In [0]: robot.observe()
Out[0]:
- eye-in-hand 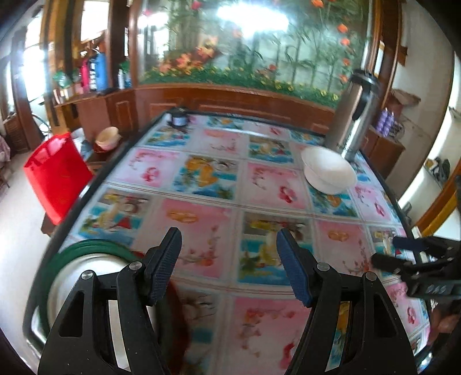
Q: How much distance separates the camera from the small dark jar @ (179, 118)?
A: It's about 49.7 centimetres away.
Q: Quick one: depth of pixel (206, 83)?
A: It's 110.4 centimetres away.
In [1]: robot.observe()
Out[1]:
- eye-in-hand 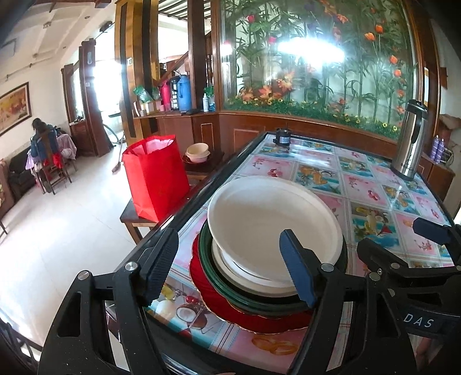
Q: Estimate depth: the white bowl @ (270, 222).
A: Estimated at 20.6 centimetres.
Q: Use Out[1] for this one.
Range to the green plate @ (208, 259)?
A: Estimated at 16.6 centimetres.
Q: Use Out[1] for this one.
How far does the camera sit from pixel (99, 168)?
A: It's roughly 236.0 centimetres from the lens.
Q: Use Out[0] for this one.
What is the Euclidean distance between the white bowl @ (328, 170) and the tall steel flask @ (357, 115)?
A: Approximately 18.0 centimetres.
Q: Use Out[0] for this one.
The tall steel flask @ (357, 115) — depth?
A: Its depth is about 35.3 centimetres.
